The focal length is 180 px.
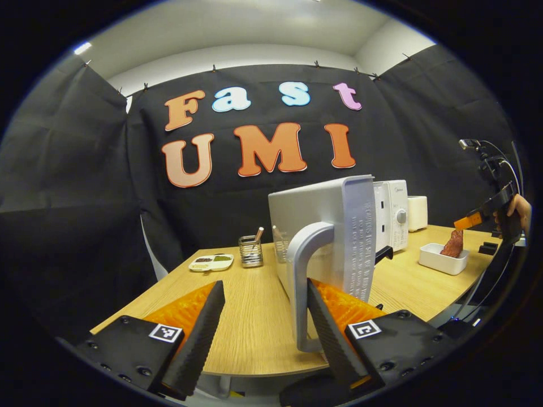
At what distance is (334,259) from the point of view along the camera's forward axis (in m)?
0.130

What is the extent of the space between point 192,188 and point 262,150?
449mm

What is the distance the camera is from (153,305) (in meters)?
0.282

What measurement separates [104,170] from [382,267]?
1.284 m

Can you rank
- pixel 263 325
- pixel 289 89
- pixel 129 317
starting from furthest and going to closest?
pixel 289 89 > pixel 263 325 > pixel 129 317

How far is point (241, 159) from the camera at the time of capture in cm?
93.1

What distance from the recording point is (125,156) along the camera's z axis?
806 mm

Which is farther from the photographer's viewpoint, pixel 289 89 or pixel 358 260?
pixel 289 89

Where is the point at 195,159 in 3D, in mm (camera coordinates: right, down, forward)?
(-413, -276, 903)

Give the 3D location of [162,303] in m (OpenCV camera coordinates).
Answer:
(-0.245, 0.264, 0.300)

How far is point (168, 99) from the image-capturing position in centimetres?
87.9

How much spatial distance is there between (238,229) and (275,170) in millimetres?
412

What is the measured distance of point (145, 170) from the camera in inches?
34.12

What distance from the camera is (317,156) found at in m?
0.982

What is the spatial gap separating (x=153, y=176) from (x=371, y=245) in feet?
3.648

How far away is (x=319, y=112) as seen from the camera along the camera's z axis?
98.3cm

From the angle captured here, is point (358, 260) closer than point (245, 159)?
Yes

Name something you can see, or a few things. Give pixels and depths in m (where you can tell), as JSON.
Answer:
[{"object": "small dish", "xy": [212, 261], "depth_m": 0.625}, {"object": "wire holder", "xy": [250, 251]}]
